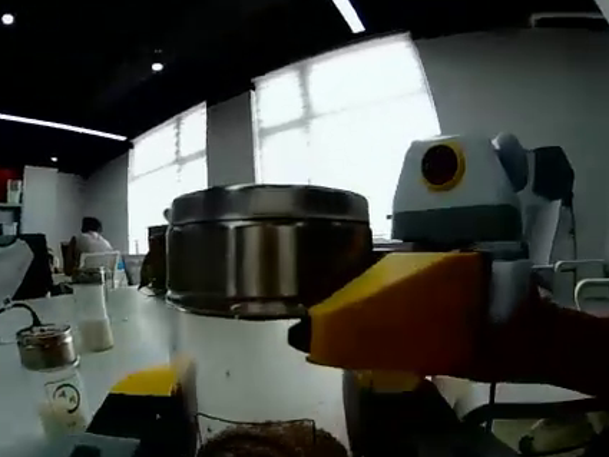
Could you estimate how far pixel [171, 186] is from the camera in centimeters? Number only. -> 343
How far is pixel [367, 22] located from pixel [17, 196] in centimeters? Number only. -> 526
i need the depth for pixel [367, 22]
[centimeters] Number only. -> 231
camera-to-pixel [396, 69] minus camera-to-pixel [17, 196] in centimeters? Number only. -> -75
